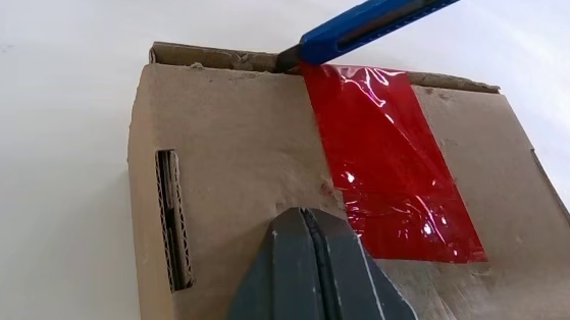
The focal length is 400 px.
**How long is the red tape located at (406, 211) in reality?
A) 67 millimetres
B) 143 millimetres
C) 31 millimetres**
A

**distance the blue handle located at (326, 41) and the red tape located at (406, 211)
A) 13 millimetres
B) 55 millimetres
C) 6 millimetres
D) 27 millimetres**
B

